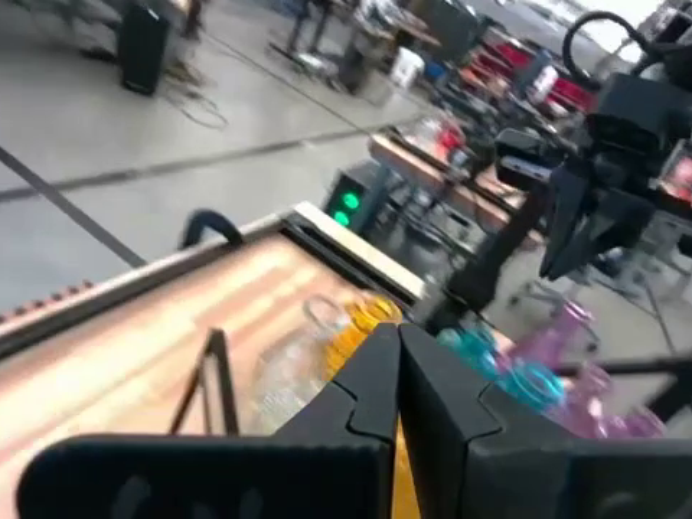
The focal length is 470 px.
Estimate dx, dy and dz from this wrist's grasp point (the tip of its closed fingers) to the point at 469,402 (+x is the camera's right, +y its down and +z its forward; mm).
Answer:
(5, 1, -42)

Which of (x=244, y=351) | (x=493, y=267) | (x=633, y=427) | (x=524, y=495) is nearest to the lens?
(x=524, y=495)

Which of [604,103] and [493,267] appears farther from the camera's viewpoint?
[493,267]

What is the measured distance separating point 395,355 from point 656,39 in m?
0.400

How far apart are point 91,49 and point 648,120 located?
163.60 inches

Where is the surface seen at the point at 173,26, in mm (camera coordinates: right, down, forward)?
(-1182, -1600, 3233)

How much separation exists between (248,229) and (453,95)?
8.531 feet

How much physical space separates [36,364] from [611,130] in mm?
578

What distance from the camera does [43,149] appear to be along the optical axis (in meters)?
2.316

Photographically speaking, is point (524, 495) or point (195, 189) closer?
point (524, 495)

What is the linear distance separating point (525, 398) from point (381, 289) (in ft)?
1.822

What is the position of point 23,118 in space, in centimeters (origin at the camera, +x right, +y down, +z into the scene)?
(-167.2, -72.9, 245.3)

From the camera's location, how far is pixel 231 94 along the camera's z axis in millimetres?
4246

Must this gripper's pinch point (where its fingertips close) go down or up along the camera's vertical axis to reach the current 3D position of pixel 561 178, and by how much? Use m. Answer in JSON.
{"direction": "up", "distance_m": 0.082}

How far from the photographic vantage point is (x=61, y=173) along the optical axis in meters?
2.214

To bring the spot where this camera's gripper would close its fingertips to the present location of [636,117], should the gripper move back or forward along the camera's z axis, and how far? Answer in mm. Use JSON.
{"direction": "forward", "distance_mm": 186}

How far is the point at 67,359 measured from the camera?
51.6 centimetres

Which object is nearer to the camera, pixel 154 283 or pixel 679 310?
pixel 154 283

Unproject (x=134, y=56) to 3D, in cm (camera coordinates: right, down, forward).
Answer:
(-147.3, -141.4, 329.0)

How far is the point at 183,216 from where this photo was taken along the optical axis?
2.381m

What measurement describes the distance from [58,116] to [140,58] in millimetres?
923

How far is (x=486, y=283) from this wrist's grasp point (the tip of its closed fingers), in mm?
703

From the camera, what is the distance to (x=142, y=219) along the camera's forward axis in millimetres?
2221

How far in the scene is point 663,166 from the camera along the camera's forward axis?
0.318 metres

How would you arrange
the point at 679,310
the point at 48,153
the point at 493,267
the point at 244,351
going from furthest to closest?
the point at 679,310
the point at 48,153
the point at 493,267
the point at 244,351

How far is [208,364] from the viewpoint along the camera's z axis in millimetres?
382

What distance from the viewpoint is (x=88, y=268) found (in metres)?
1.810
